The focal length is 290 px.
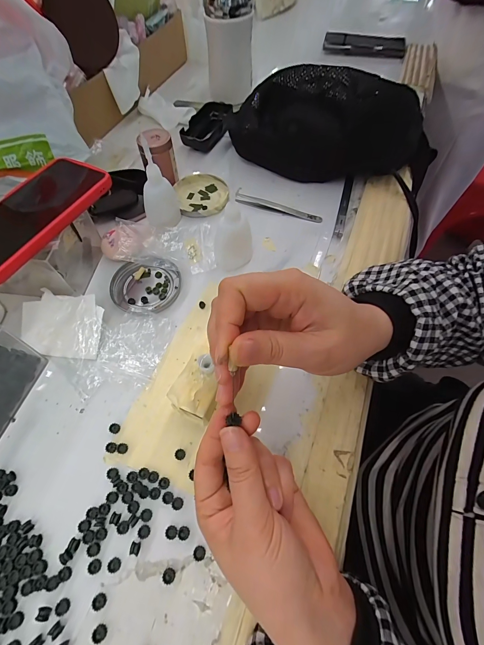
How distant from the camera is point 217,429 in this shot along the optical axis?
18.4 cm

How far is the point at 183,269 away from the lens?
13.47 inches

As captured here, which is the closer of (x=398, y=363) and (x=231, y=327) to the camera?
(x=231, y=327)

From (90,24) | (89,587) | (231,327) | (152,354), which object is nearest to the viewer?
(231,327)

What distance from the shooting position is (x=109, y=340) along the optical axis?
28.5cm

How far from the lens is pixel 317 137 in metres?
0.38

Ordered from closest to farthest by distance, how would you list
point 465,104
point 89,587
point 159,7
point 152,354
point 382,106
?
1. point 89,587
2. point 152,354
3. point 382,106
4. point 159,7
5. point 465,104

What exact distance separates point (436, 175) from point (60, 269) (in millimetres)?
845

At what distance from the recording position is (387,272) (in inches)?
10.38

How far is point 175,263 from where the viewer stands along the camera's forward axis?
34.3cm

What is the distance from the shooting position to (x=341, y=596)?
0.17 m

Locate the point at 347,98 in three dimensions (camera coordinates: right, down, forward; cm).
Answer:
(12.3, -26.4, 34.9)

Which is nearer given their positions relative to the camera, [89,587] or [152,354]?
[89,587]

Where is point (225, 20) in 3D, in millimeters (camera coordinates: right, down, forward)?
(-27, -452, 430)

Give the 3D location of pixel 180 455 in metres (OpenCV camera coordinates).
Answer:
(-0.053, 0.113, 0.246)

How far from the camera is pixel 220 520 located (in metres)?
0.18

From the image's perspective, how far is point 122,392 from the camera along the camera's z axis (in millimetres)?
272

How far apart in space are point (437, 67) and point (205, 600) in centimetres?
87.2

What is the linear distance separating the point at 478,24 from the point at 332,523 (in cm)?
80.7

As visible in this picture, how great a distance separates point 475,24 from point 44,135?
0.74 metres

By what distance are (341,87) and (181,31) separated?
1.552 feet

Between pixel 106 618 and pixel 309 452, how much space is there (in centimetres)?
18.6

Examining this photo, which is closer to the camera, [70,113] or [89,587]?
[89,587]
